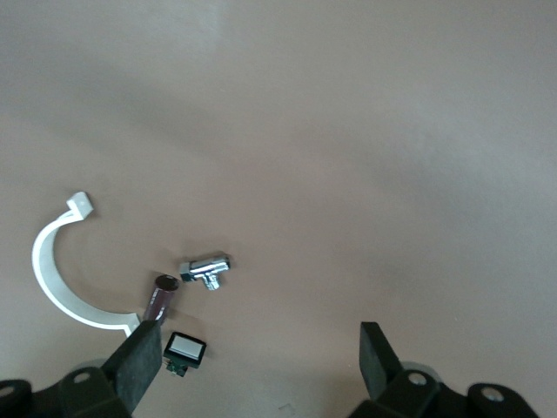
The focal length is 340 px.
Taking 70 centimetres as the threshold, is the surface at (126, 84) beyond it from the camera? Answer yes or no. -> no
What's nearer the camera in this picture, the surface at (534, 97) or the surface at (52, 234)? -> Closer: the surface at (534, 97)
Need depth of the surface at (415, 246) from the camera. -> 39.8 centimetres from the camera.
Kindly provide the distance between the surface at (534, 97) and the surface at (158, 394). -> Roughly 61.0 centimetres in a straight line.
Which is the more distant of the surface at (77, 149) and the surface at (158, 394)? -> The surface at (158, 394), I'd say.
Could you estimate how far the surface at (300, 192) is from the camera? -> About 37.9 centimetres.
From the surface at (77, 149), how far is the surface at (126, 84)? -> Straight line: 9.5 centimetres.
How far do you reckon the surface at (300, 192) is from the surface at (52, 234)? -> Around 30.4 centimetres.
